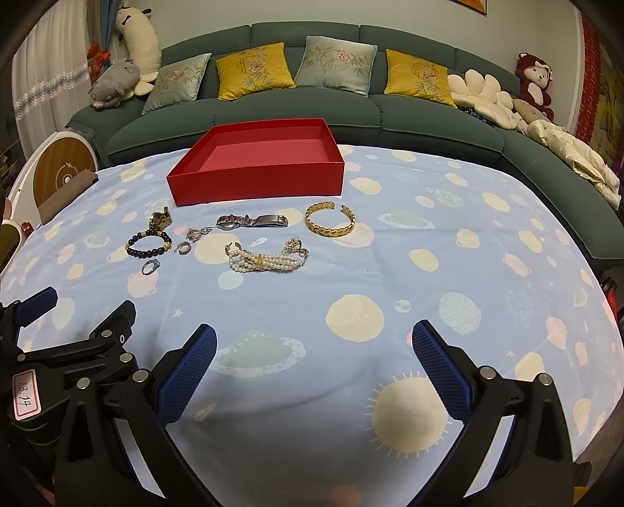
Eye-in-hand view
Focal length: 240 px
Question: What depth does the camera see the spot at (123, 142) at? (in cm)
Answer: 85.1 cm.

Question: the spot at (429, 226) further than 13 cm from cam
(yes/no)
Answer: Yes.

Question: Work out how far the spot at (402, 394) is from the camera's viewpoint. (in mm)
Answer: 142 mm.

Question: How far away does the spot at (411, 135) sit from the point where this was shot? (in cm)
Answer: 85.9 cm.

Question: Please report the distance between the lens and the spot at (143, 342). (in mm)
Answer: 163 mm.

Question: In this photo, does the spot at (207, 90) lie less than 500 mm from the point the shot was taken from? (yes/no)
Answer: No.

